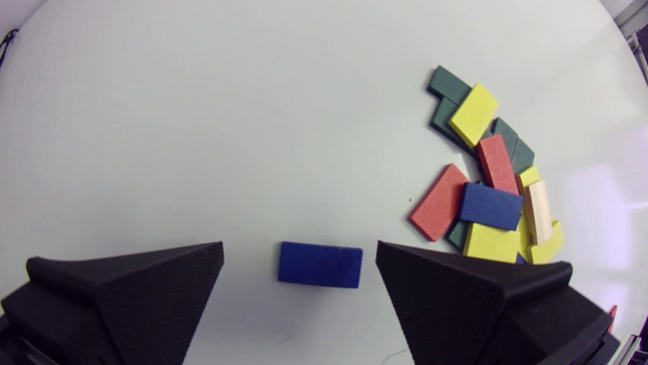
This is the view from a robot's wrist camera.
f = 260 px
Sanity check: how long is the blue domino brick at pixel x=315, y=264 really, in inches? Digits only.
1.7

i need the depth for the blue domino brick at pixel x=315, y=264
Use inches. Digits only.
5.1

